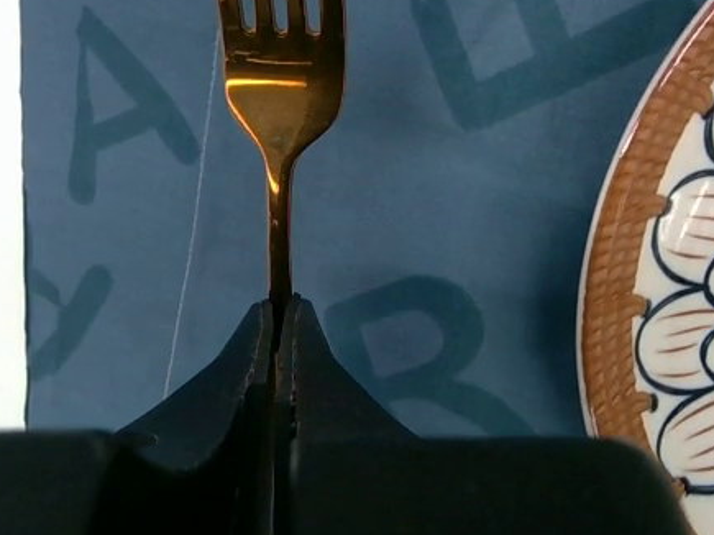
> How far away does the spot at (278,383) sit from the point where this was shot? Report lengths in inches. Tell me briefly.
3.8 in.
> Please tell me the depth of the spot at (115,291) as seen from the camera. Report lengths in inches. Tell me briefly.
8.2 in, roughly.
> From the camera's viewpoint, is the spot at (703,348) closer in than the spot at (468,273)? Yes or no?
Yes
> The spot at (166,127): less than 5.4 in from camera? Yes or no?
No
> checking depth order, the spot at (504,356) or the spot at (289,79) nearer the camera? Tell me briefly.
Going with the spot at (289,79).
